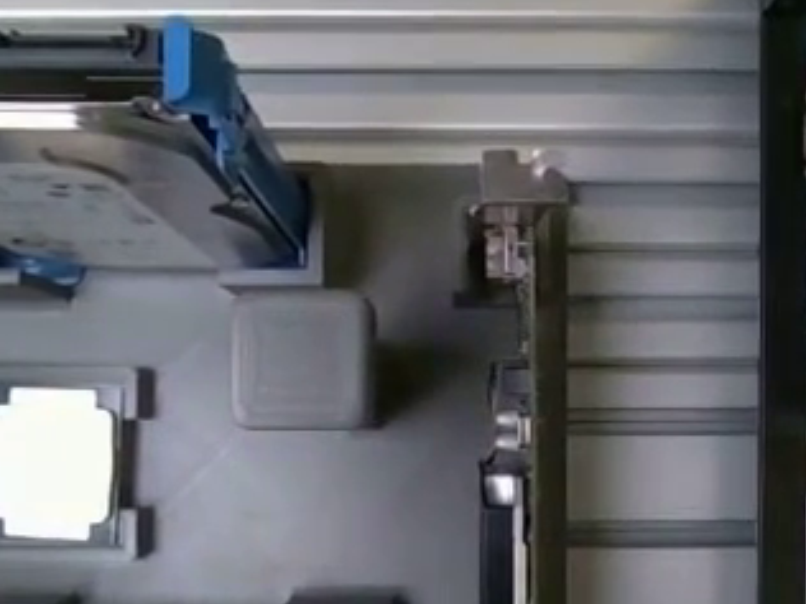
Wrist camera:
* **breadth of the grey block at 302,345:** 2.8 cm
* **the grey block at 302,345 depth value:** 20.6 cm
